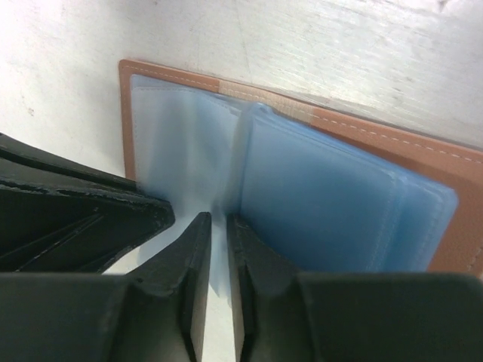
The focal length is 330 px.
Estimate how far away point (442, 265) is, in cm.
10.4
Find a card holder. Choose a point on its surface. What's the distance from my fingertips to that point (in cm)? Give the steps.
Where the fingertips would meet: at (219, 220), depth ≈ 14.9 cm
Card holder: at (352, 214), depth ≈ 11.3 cm
Forward = object depth − fingertip depth = 11.3 − 14.9 = -3.6 cm
Right of the fingertips ≈ 4.6 cm
Down from the fingertips ≈ -0.6 cm
Total distance = √(forward² + right² + down²) = √((-3.6)² + 4.6² + (-0.6)²) = 5.9 cm
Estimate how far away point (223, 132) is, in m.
0.14
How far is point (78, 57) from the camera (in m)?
0.18
